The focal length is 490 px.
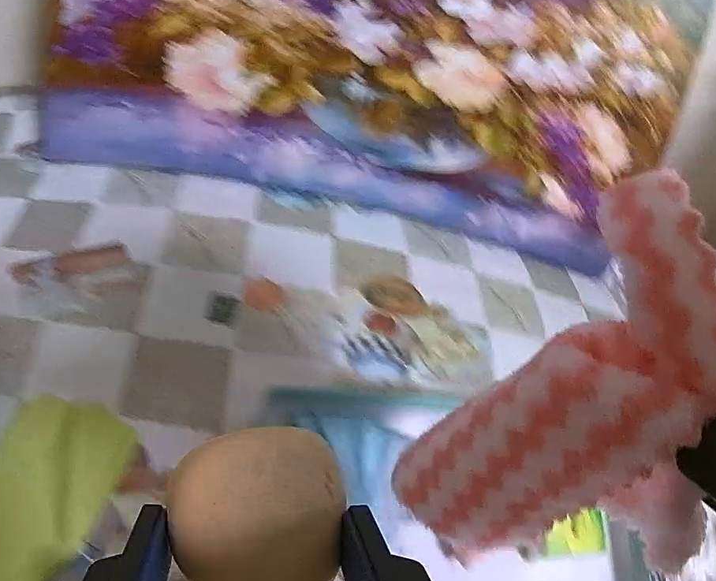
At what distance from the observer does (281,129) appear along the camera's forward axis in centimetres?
40.0

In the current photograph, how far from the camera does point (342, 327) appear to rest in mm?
350

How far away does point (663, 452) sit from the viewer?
10.6 centimetres

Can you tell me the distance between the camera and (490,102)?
1.319 feet

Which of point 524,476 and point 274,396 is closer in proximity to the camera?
point 524,476

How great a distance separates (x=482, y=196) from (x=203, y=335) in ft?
0.955

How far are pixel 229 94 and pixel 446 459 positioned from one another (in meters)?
0.343

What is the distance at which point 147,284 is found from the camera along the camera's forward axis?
0.323 meters

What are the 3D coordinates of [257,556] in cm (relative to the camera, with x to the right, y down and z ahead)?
(-2.2, 6.1, 9.7)

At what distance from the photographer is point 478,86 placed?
393 mm

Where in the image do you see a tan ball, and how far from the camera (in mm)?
(258,519), 99 mm

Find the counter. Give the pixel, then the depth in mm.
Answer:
(128, 200), 370 mm

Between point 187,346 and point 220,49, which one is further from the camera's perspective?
point 220,49

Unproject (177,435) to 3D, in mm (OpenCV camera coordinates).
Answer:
(-106, 85, 262)

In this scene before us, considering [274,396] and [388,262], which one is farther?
[388,262]

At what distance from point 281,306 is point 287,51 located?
0.212 meters

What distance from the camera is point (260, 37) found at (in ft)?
1.162

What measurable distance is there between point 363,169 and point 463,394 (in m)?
0.212

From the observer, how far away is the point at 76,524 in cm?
20.6

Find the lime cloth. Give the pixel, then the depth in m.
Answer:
[33,508], 0.203 m
